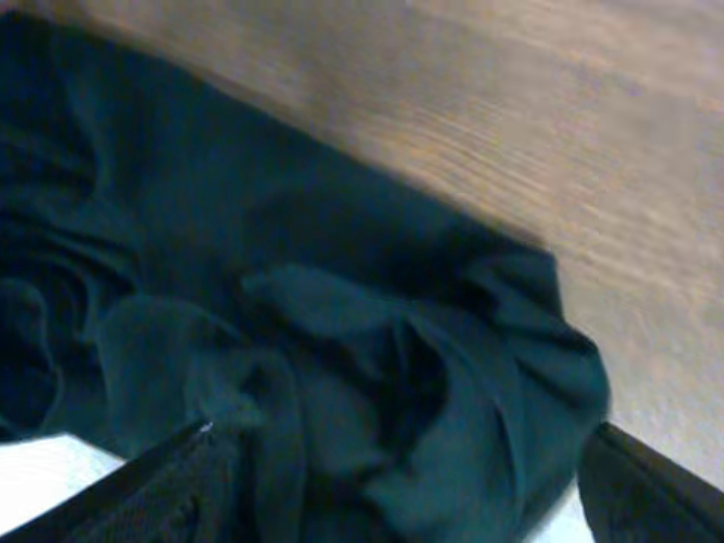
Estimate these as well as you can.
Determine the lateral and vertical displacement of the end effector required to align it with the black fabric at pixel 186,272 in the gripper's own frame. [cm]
The gripper should go 10.1 cm to the left and 2.4 cm down.

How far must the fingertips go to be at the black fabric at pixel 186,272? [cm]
Estimated at 16.9 cm.

